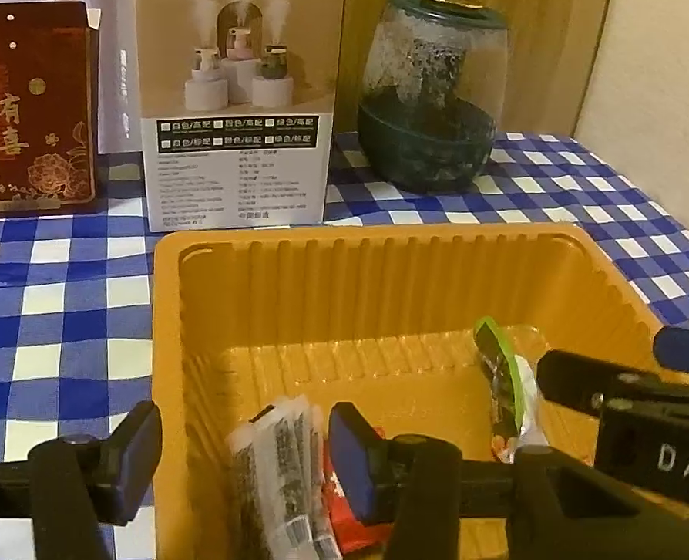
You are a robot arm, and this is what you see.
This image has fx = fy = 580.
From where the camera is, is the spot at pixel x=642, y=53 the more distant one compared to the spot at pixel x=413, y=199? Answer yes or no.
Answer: Yes
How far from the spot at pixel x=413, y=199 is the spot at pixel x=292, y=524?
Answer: Estimated: 0.340 meters.
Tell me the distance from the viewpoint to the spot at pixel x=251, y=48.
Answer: Maybe 0.343 meters.
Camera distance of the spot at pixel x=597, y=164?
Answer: The camera is 0.640 meters from the spot at pixel x=597, y=164.
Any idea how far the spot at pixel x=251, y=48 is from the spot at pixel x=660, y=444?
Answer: Straight line: 0.317 meters.
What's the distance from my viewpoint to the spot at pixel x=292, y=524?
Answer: Maybe 0.213 meters.
